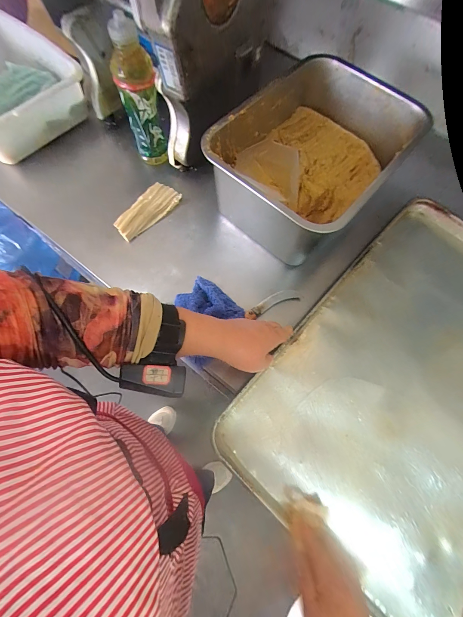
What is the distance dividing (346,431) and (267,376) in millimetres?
139

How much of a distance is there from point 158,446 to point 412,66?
1.01 metres

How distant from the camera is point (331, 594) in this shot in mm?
264

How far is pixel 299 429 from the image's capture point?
1.309 ft

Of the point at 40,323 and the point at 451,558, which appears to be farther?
the point at 451,558

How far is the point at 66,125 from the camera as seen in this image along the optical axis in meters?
0.58

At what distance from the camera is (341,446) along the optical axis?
394mm

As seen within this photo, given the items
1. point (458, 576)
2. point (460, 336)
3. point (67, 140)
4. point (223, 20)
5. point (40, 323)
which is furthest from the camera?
point (67, 140)

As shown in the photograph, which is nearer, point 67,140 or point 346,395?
point 346,395

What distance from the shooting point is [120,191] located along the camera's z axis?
24.50 inches

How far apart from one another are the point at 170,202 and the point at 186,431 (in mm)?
918

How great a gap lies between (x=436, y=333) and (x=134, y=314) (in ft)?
1.66

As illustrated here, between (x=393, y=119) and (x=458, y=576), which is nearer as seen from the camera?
(x=458, y=576)

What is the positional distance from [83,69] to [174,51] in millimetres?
287

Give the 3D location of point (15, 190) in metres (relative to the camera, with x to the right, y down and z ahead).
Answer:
(-0.483, -0.264, 0.596)

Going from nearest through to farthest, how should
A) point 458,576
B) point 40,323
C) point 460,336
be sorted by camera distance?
point 40,323, point 458,576, point 460,336

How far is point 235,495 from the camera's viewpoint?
3.522 feet

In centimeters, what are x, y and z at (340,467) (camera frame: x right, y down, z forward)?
(15.9, 23.2, 39.0)

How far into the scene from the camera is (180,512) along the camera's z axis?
10.98 inches

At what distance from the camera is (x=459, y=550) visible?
0.36m

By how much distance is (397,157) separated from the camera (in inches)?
16.40

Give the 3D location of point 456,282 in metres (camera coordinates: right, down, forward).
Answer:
(0.430, -0.050, 0.510)

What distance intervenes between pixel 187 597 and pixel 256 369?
35.3cm
